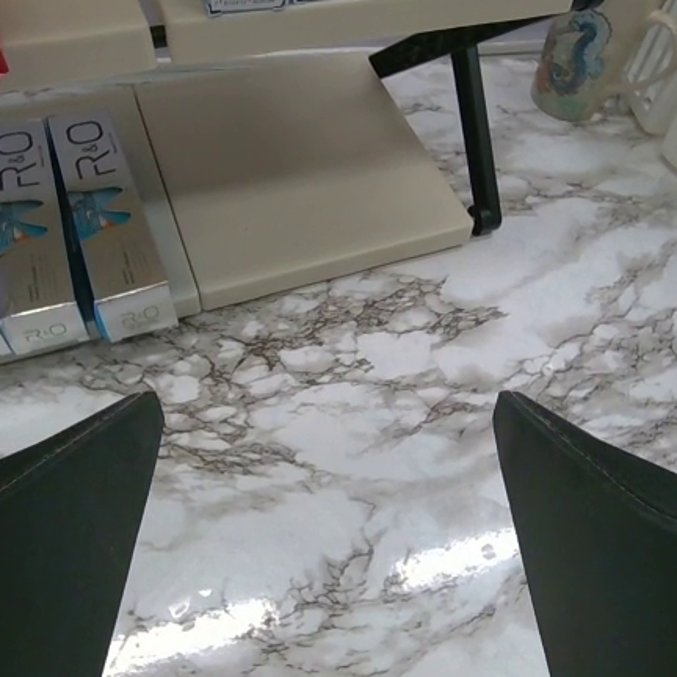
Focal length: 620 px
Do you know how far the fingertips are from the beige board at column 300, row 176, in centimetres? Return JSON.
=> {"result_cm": 40.0}
